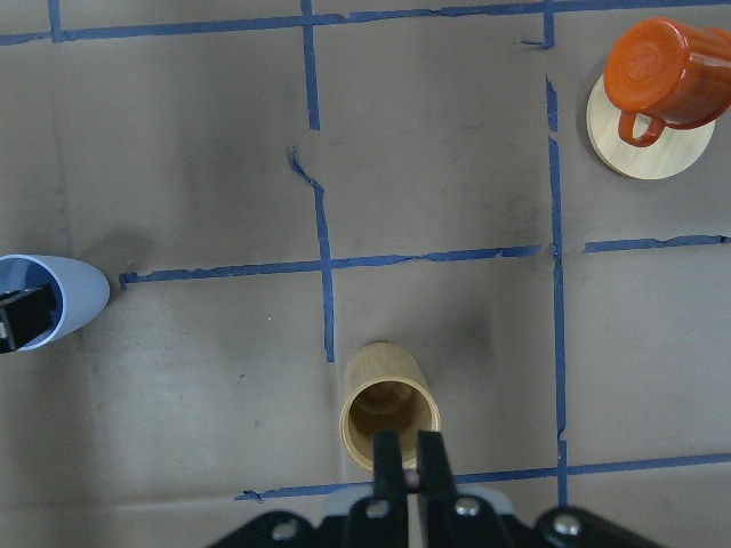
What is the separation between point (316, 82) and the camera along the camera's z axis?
1.692 ft

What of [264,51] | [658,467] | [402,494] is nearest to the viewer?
[402,494]

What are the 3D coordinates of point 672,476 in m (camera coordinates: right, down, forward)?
(0.324, 0.223, 0.568)

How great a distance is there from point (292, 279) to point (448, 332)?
16.9 centimetres

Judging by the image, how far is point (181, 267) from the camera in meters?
0.53

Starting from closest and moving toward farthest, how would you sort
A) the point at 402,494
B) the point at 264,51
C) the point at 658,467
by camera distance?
the point at 402,494, the point at 264,51, the point at 658,467

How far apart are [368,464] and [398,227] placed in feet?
0.75

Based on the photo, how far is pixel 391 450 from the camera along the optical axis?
0.472ft

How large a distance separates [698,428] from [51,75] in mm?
753

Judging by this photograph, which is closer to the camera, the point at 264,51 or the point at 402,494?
the point at 402,494

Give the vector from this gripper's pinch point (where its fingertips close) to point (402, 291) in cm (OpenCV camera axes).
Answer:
(2.0, -3.8, 38.0)

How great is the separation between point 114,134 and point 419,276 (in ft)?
1.09

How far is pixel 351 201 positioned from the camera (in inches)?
20.80

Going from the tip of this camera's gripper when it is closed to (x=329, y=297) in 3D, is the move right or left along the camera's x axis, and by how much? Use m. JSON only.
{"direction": "left", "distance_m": 0.054}

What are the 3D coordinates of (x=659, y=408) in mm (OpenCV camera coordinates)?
(305, 147, 559)

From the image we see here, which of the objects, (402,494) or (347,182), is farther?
(347,182)

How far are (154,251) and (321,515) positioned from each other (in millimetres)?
326

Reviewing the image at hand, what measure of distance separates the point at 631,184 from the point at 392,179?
0.24m

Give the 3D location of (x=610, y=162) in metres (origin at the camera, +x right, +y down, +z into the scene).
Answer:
(0.234, -0.106, 0.519)

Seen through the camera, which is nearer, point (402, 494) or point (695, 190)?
point (402, 494)

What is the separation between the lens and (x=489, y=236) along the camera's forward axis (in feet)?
1.76

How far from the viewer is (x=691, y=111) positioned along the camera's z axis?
39.7cm

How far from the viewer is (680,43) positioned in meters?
0.36

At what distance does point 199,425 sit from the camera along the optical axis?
1.801ft

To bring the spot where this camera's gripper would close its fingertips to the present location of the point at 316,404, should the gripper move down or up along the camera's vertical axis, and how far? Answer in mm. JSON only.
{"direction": "down", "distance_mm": 80}

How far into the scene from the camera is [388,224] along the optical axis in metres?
0.53

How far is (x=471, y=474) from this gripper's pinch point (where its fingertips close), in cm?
44.2
